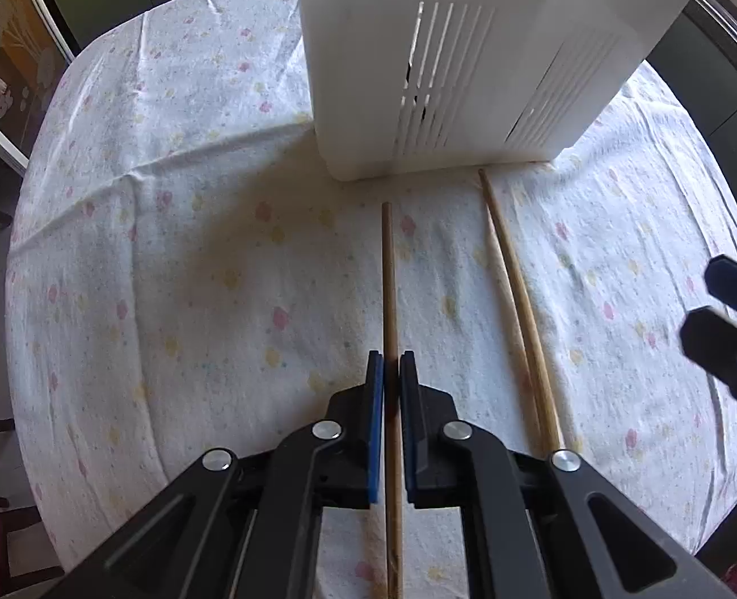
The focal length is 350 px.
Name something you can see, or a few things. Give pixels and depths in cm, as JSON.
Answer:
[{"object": "white slotted utensil holder", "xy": [478, 47], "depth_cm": 8.5}]

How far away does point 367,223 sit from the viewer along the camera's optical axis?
0.154 metres

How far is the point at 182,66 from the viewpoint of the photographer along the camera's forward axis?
0.182 meters

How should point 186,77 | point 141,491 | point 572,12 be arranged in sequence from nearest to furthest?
point 572,12
point 141,491
point 186,77

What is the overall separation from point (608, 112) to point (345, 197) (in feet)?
0.658

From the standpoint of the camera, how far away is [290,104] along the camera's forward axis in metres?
0.171

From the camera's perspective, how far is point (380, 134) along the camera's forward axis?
127 millimetres

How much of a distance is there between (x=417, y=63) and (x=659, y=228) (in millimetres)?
189

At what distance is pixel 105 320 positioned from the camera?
140 mm

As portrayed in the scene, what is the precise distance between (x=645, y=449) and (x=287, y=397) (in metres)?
0.186

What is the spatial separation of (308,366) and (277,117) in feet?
0.432

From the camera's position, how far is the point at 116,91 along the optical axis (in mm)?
178

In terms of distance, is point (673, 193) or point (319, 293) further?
point (673, 193)

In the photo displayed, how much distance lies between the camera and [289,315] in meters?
0.144

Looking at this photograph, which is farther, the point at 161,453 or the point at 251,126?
the point at 251,126

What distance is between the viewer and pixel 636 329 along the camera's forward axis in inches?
5.79

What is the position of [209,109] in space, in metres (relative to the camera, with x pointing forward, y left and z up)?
(0.170, 0.097, 0.111)

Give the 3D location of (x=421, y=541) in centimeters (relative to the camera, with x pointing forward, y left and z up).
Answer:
(12.3, -2.1, -10.4)
